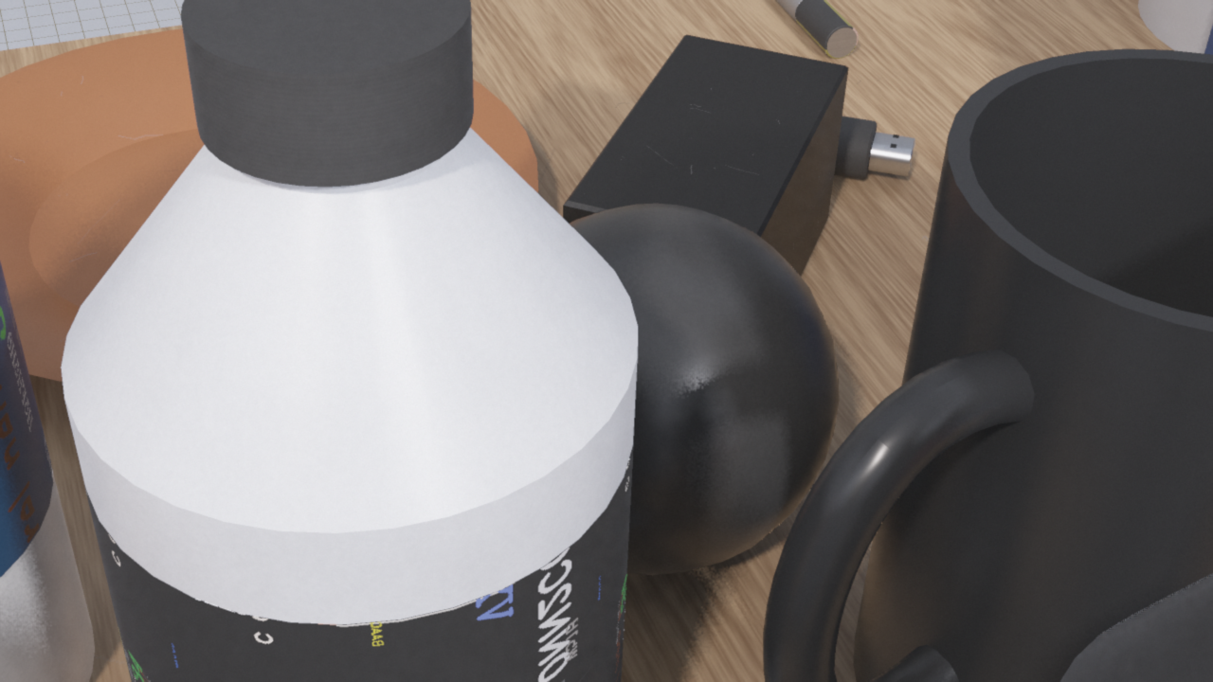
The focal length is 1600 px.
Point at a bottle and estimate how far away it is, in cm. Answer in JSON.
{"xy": [354, 378], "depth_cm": 16.8}
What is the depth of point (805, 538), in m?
0.203
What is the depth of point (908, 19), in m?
0.481
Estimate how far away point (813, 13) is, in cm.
46.2
